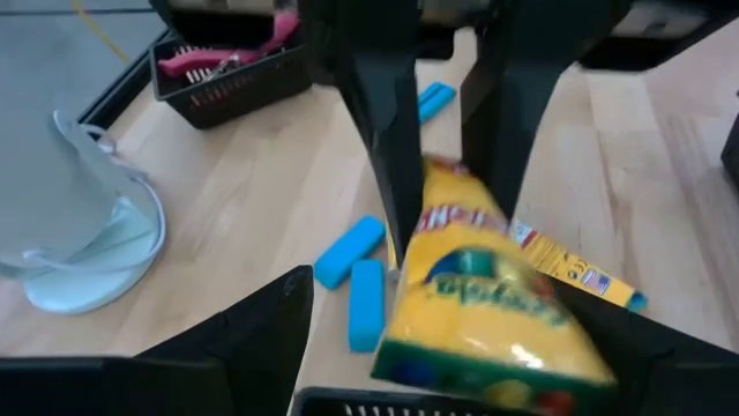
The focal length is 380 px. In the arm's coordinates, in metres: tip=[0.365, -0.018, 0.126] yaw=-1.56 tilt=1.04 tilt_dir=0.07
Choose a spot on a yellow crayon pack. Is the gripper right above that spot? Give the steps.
Yellow crayon pack: at (483, 341)
Where the gripper would land: (407, 277)
Offset right in the image ≈ 0.013 m
Offset up in the image ≈ -0.032 m
Image right, in the arm's axes = (cos(yaw), sin(yaw)) = (cos(-1.56), sin(-1.56)) = (0.011, -1.000)
Image up, in the arm's axes = (-sin(yaw), cos(yaw)) = (1.000, 0.011)
Move = offset right × image right + offset up × image up = 0.013 × (0.011, -1.000) + (-0.032) × (1.000, 0.011) = (-0.032, -0.013) m
New position = tip + move = (0.365, -0.018) + (-0.032, -0.013) = (0.333, -0.031) m
Length of the move = √((-0.032)² + (-0.013)²) = 0.035 m
Lined up (within 0.02 m)? 0.035 ≥ 0.02, so no
